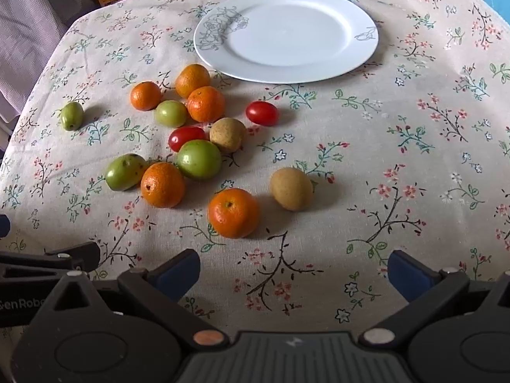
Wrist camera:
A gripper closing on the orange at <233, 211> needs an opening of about 3.2 centimetres.
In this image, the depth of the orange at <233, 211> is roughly 17.6 centimetres.
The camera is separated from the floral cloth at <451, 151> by 22.7 centimetres.
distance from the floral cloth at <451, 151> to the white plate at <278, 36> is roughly 21.8 centimetres
